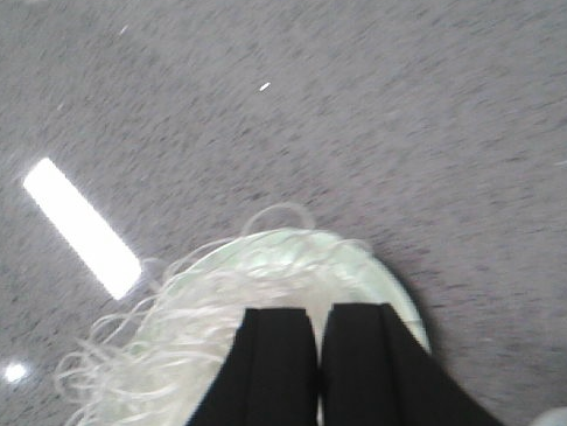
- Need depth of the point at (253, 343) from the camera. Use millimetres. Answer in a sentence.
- The distance between the lens and the point at (253, 343) is 95 mm.
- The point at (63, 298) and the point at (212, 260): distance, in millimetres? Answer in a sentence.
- A straight line from the point at (63, 298) to the point at (212, 260) would be 115 mm long.
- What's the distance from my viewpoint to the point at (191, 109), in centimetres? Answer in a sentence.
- The point at (191, 109) has a depth from the camera of 43.5 cm.
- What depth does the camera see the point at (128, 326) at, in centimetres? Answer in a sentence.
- In camera coordinates, the point at (128, 326) has a depth of 37.8 cm.
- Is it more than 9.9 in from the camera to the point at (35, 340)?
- yes
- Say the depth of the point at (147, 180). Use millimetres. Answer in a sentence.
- The range from the camera to the point at (147, 180) is 421 mm.
